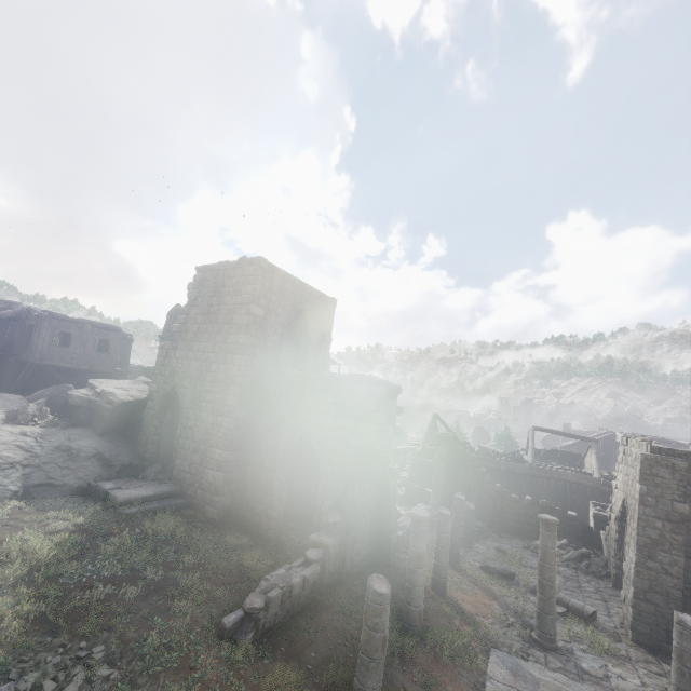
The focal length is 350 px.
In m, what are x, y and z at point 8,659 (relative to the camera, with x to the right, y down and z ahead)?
(-5.73, 5.33, 5.87)

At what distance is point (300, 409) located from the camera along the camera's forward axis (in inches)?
519

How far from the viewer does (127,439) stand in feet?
55.3

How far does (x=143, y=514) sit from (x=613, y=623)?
58.5 feet

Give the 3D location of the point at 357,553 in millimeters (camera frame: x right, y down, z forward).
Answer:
(448, 7491, 12453)

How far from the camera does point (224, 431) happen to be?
1346cm

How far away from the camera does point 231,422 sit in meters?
13.3

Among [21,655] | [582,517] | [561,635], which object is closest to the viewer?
[21,655]

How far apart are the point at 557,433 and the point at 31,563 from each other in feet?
118

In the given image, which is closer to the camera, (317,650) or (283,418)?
(317,650)

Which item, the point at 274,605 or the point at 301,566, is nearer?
the point at 274,605

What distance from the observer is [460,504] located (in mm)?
16312

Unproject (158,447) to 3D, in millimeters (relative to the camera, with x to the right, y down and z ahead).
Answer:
(-8561, 4663, 15789)

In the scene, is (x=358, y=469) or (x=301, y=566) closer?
(x=301, y=566)

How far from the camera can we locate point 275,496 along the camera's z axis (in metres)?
12.9

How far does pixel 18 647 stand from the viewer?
618 cm

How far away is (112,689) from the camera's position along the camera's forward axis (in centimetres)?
611

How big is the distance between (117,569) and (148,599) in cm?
125

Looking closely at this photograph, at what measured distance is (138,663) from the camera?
6426 millimetres

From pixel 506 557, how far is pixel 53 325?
29.5m

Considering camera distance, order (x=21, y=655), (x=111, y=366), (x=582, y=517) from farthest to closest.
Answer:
(x=582, y=517) > (x=111, y=366) > (x=21, y=655)

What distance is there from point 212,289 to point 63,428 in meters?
9.02

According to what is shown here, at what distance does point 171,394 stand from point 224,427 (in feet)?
13.6
